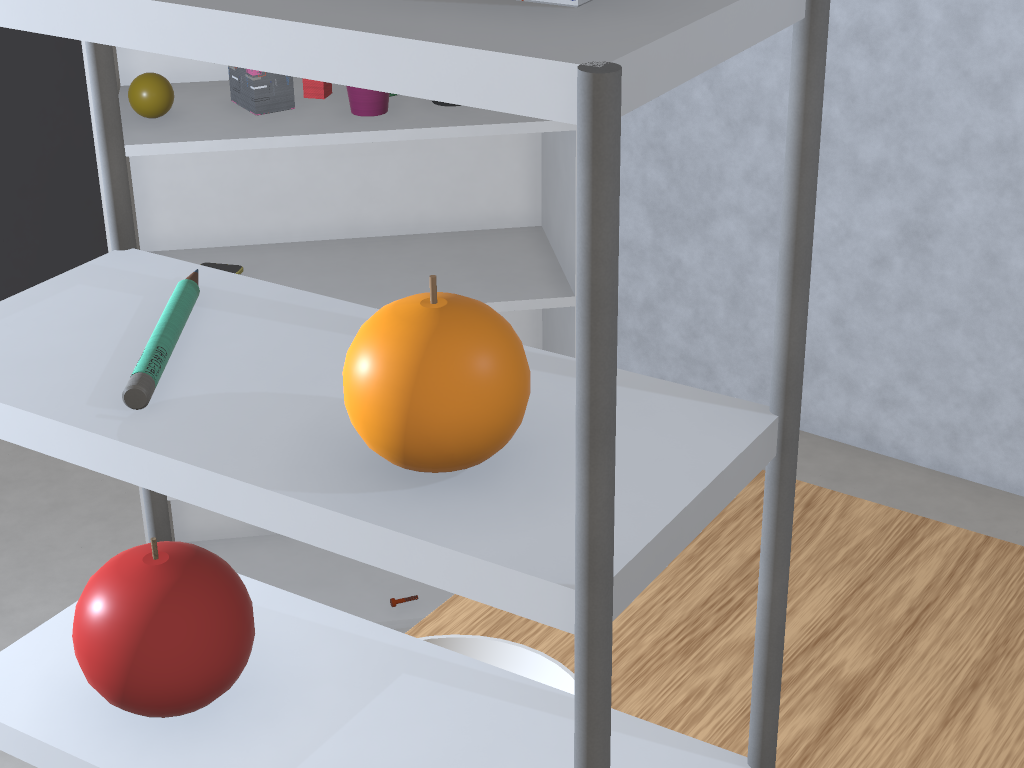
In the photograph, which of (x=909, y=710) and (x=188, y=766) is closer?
(x=188, y=766)

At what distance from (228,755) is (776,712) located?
0.789 feet

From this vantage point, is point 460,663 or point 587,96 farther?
point 460,663

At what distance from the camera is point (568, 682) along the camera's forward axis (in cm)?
100.6

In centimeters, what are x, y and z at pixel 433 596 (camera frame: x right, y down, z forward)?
(-13.3, 36.1, 280.7)

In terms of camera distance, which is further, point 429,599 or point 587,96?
point 429,599

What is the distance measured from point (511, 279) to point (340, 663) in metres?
1.836

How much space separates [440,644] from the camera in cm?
104.2

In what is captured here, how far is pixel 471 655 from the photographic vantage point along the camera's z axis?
1.043m

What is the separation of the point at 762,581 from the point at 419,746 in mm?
174

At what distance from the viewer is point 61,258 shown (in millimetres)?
3554

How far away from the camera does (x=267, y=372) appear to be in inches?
26.83

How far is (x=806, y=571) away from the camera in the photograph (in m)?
1.207

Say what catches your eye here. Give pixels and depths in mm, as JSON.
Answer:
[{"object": "pen", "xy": [161, 343], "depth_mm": 684}]

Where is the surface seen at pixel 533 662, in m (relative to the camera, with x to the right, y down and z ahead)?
(0.013, 0.173, 1.027)

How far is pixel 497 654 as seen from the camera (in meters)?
1.039

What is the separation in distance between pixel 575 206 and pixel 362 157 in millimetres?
430

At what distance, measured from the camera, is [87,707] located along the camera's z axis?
2.501ft
